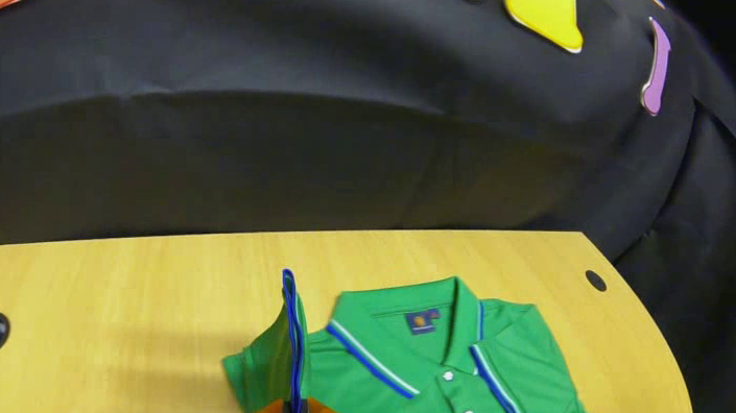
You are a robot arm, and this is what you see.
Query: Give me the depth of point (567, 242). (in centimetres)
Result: approx. 58.2cm
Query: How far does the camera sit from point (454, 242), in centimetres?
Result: approx. 44.8cm
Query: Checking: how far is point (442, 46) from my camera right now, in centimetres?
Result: approx. 29.1cm
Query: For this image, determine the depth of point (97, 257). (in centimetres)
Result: approx. 25.3cm
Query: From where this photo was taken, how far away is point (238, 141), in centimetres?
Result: approx. 28.5cm
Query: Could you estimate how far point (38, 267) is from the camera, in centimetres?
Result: approx. 21.1cm
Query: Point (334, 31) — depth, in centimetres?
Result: approx. 25.5cm
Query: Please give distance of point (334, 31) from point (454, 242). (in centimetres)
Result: approx. 32.9cm
